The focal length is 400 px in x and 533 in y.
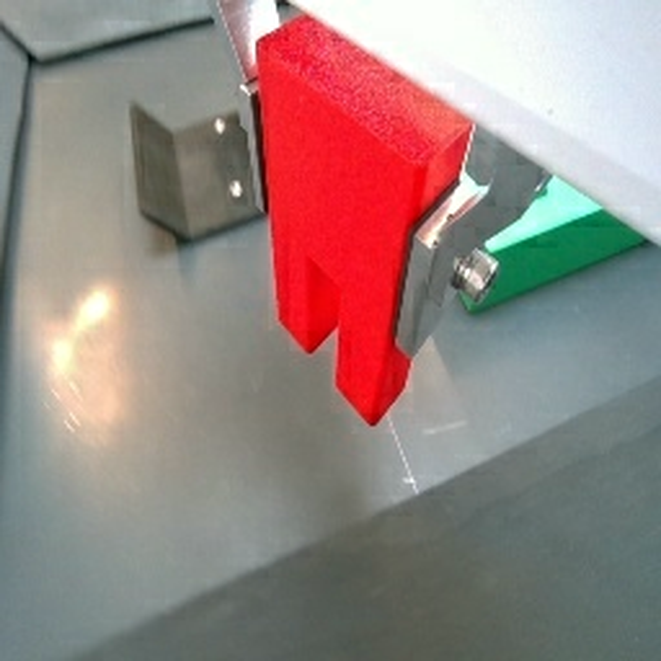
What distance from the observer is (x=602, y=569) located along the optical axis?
0.146 m

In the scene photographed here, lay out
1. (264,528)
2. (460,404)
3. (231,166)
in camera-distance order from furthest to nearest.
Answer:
1. (231,166)
2. (460,404)
3. (264,528)

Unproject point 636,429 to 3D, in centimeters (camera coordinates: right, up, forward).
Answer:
(16.8, -4.0, 21.4)

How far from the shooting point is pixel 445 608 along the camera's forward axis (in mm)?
153

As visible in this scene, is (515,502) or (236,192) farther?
(236,192)

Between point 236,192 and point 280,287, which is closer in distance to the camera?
point 280,287

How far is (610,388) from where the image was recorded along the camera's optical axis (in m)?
0.261

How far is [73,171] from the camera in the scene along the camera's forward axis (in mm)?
386

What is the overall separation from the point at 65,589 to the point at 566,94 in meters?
0.276

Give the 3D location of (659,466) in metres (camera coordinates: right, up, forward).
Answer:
(0.155, -0.047, 0.184)

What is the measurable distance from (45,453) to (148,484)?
7.4cm

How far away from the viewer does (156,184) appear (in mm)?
329

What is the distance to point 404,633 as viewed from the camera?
148mm

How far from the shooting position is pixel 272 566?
0.694 feet

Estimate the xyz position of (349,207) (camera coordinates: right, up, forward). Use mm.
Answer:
(8, 28, 124)

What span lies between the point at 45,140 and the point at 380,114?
440mm

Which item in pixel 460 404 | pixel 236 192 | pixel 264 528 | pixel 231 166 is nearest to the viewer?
pixel 264 528

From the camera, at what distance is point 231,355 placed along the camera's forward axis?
0.285 meters

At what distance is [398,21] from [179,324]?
10.17 inches

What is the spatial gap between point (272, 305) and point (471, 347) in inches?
5.70

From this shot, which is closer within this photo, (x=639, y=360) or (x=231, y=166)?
(x=639, y=360)

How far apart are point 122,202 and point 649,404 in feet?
1.349

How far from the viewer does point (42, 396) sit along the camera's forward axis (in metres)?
0.276
